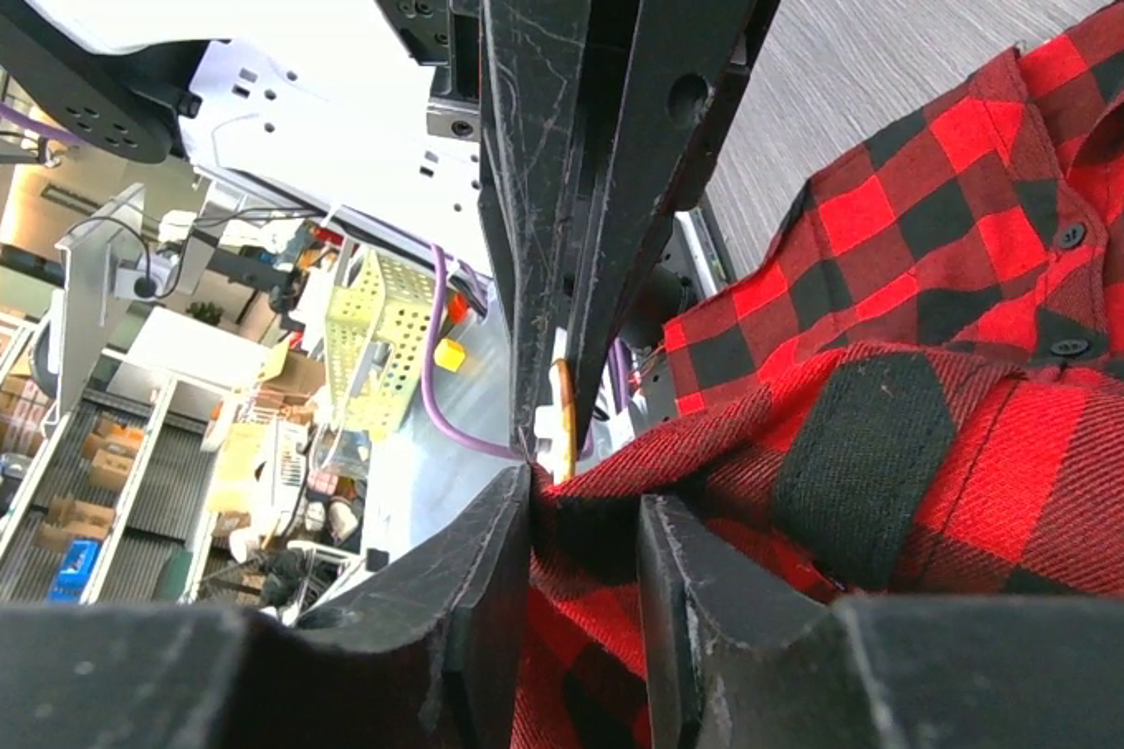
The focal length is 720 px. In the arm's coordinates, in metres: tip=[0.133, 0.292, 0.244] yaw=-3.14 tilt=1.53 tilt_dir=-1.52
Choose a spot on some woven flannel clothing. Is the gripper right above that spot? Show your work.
Woven flannel clothing: at (985, 392)
Going straight down, the gripper lands at: (1021, 664)
Error right in the image ≈ 0.071 m (as if seen from straight overhead; perspective puts the point's pixel left of the landing spot)
Error up in the image ≈ -0.002 m
Image right, in the arm's axes = (cos(yaw), sin(yaw)) = (cos(-3.14), sin(-3.14)) = (-1.000, -0.002)
Image up, in the arm's axes = (-sin(yaw), cos(yaw)) = (0.002, -1.000)
Move = error right × image right + error up × image up = 0.071 × (-1.000, -0.002) + (-0.002) × (0.002, -1.000) = (-0.071, 0.002) m
Goal = tip + move = (0.133, 0.292) + (-0.071, 0.002) = (0.062, 0.294) m
Length of the move = √((-0.071)² + 0.002²) = 0.071 m
Lined up (within 0.02 m)? 0.071 ≥ 0.02, so no
